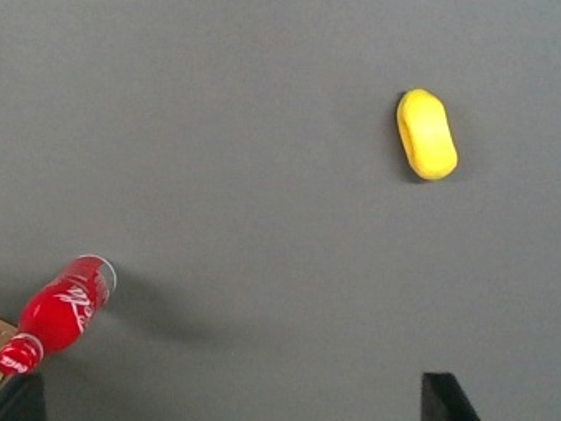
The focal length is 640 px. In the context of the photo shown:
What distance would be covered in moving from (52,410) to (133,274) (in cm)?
17.8

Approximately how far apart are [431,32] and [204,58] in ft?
0.716

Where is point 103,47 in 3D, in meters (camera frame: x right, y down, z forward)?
(-0.171, -0.157, 0.601)

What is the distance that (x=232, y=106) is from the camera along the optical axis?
0.615 metres

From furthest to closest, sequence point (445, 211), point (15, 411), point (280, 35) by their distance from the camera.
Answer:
point (445, 211)
point (280, 35)
point (15, 411)

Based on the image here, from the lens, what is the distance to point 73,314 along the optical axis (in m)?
0.543

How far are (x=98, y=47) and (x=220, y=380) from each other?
14.24 inches

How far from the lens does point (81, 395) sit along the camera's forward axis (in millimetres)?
683

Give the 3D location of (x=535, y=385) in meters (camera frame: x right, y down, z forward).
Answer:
(0.267, 0.182, 0.686)

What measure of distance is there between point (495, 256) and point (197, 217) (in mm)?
303

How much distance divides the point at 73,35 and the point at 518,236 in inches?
18.95

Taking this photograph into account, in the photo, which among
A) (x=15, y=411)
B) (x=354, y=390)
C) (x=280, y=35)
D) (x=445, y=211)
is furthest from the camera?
(x=354, y=390)

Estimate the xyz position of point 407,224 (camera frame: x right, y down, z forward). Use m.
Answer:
(0.127, 0.013, 0.644)

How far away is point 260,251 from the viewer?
2.128 feet

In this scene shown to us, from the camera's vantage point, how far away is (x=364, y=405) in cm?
68.8

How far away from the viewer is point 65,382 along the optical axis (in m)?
0.679

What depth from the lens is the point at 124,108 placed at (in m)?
0.615

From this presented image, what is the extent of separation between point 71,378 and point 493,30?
1.817 feet

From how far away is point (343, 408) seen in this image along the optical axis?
0.689 m

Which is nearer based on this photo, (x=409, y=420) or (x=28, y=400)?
(x=28, y=400)

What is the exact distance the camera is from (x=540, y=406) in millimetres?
691

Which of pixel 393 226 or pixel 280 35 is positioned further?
pixel 393 226
